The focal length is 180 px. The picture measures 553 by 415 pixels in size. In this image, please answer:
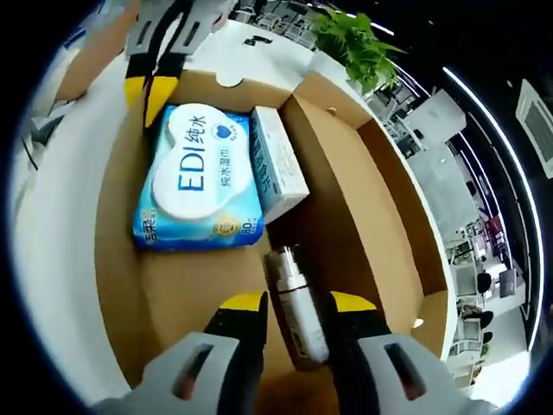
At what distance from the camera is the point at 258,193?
0.171 metres

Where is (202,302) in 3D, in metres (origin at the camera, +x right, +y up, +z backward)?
(-0.074, -0.076, -0.125)

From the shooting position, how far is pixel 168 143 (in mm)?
108

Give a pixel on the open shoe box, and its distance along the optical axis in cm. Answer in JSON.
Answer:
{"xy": [393, 216], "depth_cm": 20.2}

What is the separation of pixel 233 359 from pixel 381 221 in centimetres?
16.7

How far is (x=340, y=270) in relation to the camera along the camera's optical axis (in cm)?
13.6

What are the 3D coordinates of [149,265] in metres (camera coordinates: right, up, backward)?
(-0.117, -0.046, -0.112)

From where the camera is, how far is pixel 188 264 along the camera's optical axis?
0.435ft

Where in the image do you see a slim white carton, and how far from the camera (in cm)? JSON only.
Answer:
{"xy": [278, 163], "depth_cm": 15.0}

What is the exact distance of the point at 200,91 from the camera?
13.5cm

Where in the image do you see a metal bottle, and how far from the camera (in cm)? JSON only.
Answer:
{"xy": [295, 304], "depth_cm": 14.0}

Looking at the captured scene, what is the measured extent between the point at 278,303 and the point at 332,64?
2.086ft

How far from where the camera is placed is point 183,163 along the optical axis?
105mm

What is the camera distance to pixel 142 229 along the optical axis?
8.4 centimetres

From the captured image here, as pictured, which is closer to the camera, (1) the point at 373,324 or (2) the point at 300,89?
(1) the point at 373,324

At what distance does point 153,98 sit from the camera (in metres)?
0.094

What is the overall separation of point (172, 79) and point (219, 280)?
175 mm

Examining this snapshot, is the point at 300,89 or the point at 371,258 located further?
the point at 300,89

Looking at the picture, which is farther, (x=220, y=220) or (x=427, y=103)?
(x=427, y=103)

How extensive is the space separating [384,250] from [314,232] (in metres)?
0.065
